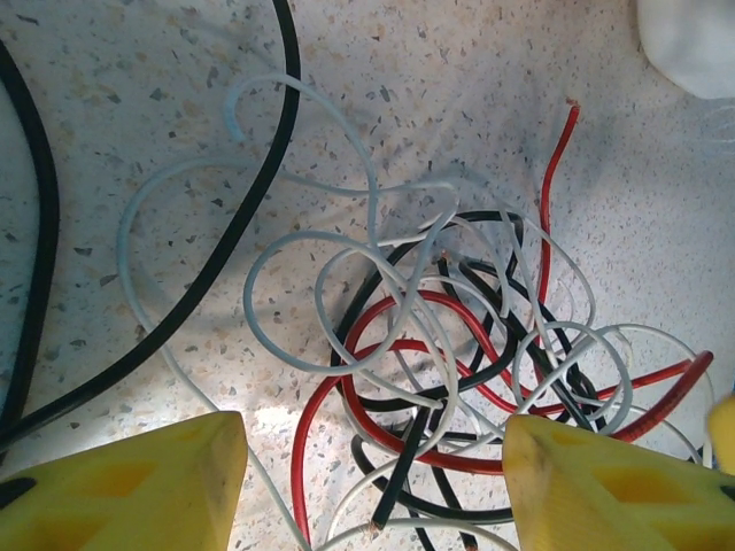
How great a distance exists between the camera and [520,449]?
83 mm

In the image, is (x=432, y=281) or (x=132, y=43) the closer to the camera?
(x=132, y=43)

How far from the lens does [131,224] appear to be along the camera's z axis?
0.320 feet

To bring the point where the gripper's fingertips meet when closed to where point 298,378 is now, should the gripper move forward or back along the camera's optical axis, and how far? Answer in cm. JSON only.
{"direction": "forward", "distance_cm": 3.8}

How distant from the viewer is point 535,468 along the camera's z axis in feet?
0.25

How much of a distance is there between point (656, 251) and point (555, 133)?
0.16 metres

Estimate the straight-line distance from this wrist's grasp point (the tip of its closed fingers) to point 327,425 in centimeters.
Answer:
5.1

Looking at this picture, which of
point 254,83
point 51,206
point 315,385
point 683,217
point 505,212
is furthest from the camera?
point 683,217

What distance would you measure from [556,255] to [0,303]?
8.31 inches

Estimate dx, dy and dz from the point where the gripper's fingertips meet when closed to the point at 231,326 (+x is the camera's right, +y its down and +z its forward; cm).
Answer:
(-3.7, -2.1, 2.3)

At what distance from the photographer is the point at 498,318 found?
17.7cm

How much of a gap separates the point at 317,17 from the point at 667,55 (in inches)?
8.42

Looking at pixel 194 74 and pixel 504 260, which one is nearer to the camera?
pixel 194 74

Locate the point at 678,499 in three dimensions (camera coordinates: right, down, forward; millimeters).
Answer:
(43, 31, 61)

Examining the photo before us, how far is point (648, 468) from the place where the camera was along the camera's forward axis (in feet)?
0.23

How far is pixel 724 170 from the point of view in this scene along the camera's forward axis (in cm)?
38.3

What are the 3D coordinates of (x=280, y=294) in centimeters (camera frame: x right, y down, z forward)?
(-2.4, 0.5, 12.4)

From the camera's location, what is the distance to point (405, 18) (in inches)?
5.47

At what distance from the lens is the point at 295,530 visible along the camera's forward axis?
0.14 m

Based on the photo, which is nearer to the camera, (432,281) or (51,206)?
(51,206)

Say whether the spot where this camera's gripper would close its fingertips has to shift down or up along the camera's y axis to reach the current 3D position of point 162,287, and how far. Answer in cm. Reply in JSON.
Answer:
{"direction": "up", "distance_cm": 3.1}

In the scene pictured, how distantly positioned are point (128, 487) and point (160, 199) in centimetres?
6.0

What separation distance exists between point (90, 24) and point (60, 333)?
63 mm

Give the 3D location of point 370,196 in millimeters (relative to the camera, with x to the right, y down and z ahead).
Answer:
(1, -24, 139)

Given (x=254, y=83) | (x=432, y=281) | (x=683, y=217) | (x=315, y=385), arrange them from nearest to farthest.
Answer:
1. (x=254, y=83)
2. (x=315, y=385)
3. (x=432, y=281)
4. (x=683, y=217)

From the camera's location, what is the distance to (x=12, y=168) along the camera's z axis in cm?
8.3

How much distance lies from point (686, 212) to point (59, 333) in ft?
1.29
